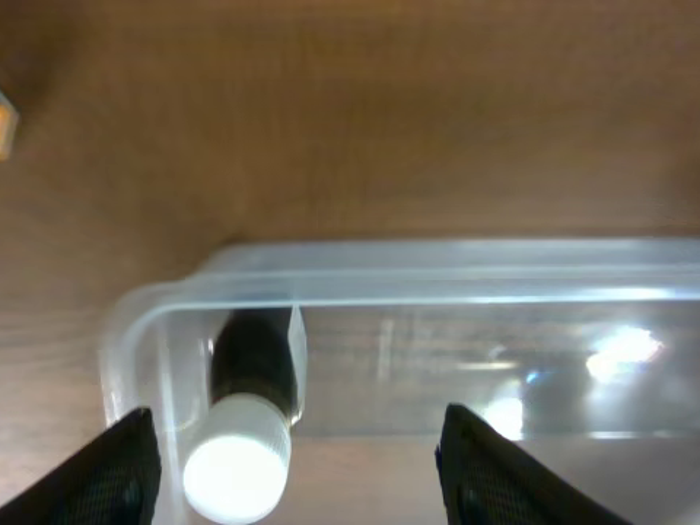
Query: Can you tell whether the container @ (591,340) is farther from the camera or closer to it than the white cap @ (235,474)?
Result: Farther.
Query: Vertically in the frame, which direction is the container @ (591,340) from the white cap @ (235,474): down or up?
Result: Up.
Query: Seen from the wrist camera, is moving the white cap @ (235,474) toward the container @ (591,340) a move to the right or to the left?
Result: Right.
